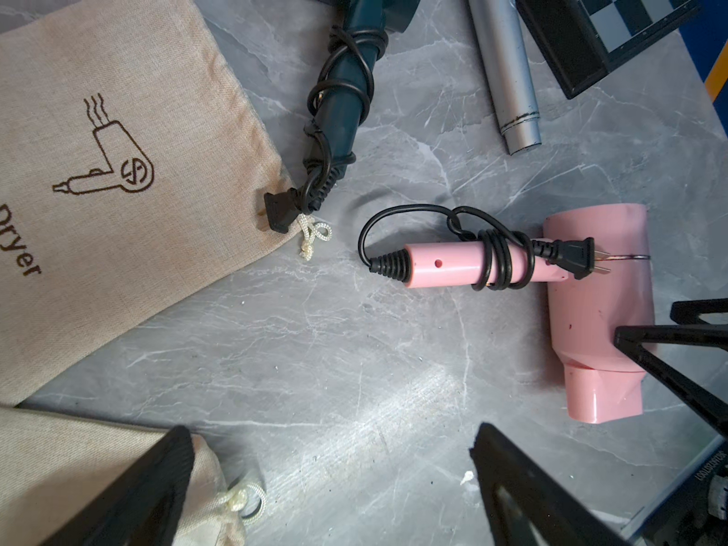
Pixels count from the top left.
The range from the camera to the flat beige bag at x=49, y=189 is 18.5cm.
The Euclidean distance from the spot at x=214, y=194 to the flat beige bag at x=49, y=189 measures 10.5cm.
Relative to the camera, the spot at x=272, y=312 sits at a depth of 22.7cm.
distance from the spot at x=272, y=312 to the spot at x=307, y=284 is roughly 3.3cm
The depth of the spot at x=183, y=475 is 8.6cm.
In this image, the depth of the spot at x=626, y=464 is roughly 31.7cm.
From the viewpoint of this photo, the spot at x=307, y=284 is 23.7cm away.
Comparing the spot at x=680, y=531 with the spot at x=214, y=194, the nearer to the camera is the spot at x=214, y=194.
